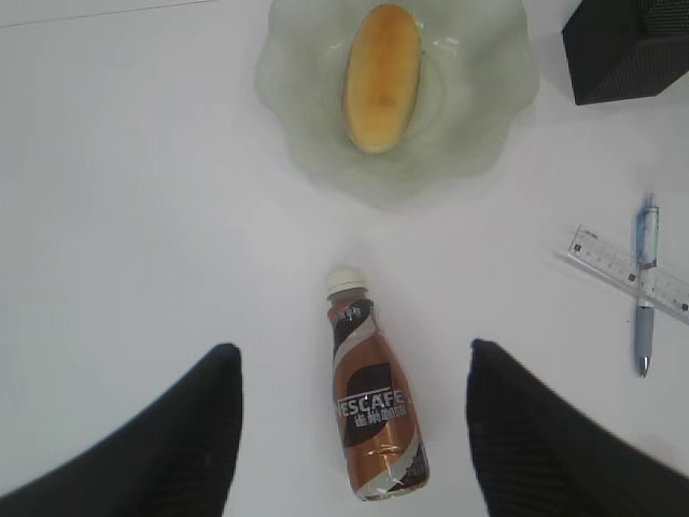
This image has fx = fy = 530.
Judging from the image, the coffee bottle @ (371, 405) is about 0.163 m long.
The coffee bottle @ (371, 405) is roughly 0.055 m across.
The distance between the lens and the desk @ (129, 215) is 0.456 m.
